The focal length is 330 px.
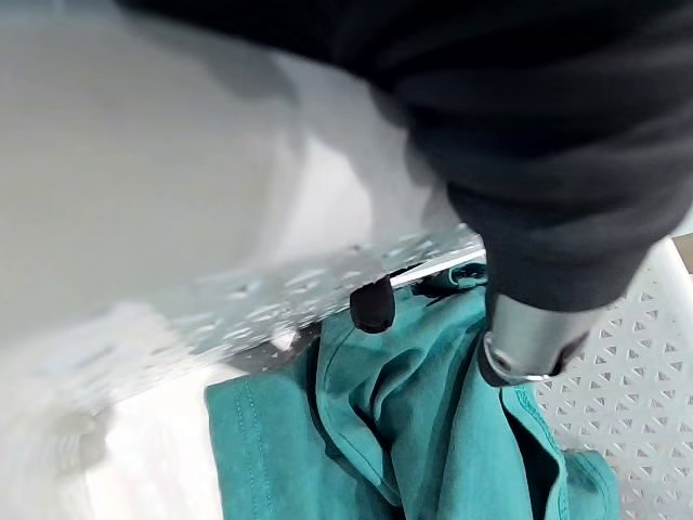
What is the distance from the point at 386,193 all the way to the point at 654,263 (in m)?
0.21

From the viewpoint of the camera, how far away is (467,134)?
0.06 meters

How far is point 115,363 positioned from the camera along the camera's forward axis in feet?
0.29

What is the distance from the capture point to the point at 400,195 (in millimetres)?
62

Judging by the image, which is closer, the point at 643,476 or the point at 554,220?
the point at 554,220

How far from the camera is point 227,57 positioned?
44 mm

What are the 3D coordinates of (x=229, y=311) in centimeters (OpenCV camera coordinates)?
(-3.4, 1.1, 8.8)

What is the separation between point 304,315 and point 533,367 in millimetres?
82

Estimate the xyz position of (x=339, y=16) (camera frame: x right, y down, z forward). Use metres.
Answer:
(-0.002, -0.033, 0.043)

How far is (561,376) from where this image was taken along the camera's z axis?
0.22 m

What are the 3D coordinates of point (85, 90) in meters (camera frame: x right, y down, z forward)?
(-0.037, -0.025, 0.045)

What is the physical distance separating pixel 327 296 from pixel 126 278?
69 millimetres

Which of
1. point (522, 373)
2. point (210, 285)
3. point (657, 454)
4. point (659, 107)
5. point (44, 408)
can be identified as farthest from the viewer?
point (657, 454)

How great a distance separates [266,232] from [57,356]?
0.167 feet

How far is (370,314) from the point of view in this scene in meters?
0.13

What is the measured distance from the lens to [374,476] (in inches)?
6.41

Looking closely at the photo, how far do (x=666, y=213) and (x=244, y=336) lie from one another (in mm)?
124

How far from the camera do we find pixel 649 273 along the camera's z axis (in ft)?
0.61

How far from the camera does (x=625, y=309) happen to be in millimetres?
194

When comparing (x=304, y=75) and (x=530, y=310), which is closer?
(x=304, y=75)

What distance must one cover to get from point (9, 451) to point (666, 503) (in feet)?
1.02

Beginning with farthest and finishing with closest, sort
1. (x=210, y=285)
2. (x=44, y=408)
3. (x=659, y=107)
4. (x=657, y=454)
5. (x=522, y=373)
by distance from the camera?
(x=657, y=454) → (x=44, y=408) → (x=522, y=373) → (x=210, y=285) → (x=659, y=107)

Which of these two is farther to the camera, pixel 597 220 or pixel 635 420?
pixel 635 420
